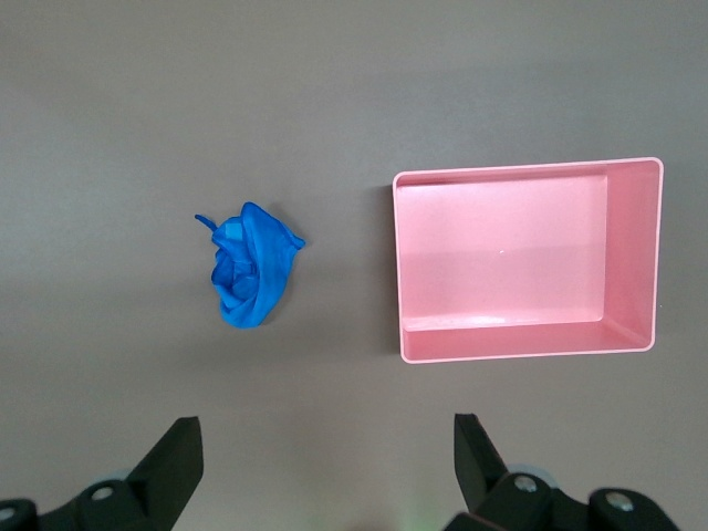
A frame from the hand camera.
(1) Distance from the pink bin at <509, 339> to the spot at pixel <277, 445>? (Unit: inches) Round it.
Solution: Around 16 inches
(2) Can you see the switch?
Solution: No
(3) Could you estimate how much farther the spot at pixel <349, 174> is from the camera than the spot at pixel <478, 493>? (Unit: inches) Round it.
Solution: Around 19 inches
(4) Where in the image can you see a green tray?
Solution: Green tray not found
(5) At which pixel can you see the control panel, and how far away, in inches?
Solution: Not in view
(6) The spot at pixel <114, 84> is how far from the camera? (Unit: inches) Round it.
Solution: Around 24 inches
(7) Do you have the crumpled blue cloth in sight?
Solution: Yes
